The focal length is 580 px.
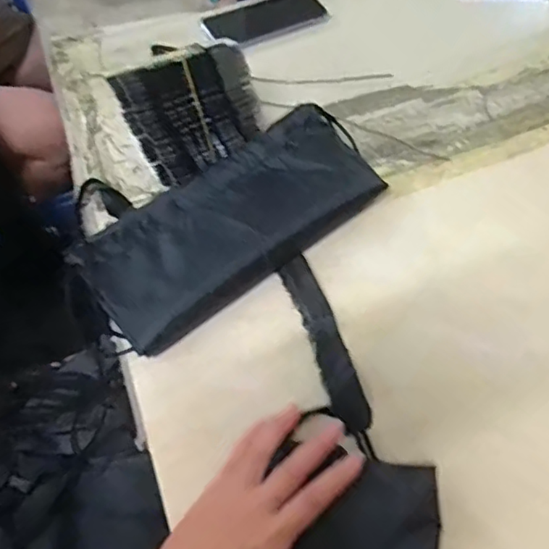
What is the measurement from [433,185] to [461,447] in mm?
257

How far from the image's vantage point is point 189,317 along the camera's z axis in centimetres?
47.2

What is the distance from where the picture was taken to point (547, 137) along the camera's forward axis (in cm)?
58.5

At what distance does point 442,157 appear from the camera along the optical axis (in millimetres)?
585

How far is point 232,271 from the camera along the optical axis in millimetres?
486

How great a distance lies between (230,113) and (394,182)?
0.169 m

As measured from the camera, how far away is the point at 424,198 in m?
0.547

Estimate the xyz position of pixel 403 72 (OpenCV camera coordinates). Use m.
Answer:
(0.146, -0.229, 0.660)

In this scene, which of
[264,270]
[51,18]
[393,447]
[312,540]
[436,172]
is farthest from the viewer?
[51,18]

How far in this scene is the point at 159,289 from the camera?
0.458 metres

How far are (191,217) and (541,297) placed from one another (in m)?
0.299

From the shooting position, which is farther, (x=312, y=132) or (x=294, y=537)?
(x=312, y=132)

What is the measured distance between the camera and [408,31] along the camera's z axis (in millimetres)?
697

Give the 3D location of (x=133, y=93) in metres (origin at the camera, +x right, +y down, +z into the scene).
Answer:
(-0.126, -0.161, 0.519)

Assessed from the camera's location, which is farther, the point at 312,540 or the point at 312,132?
the point at 312,132

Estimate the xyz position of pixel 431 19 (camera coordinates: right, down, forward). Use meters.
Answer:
(0.191, -0.310, 0.709)

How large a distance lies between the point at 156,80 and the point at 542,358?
1.292 feet

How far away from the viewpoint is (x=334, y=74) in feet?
2.179

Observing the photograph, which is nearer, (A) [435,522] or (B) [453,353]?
(A) [435,522]

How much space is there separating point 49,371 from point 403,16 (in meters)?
0.711

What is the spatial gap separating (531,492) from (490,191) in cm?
27.5

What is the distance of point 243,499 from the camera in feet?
1.224

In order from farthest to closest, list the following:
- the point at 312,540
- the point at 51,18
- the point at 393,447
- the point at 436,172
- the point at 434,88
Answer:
the point at 51,18 → the point at 434,88 → the point at 436,172 → the point at 393,447 → the point at 312,540
